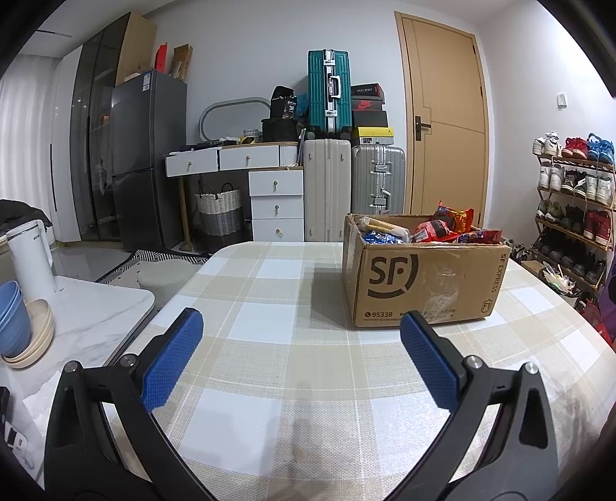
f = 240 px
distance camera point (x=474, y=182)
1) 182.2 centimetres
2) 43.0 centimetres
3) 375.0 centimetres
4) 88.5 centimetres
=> 1)
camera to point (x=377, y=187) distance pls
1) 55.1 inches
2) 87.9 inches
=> 1)
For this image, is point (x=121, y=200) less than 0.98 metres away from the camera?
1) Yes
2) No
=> 2)
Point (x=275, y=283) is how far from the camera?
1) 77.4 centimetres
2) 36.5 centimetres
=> 2)
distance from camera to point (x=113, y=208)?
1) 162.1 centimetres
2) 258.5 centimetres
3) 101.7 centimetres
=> 1)
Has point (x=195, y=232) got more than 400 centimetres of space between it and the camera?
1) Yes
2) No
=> 2)
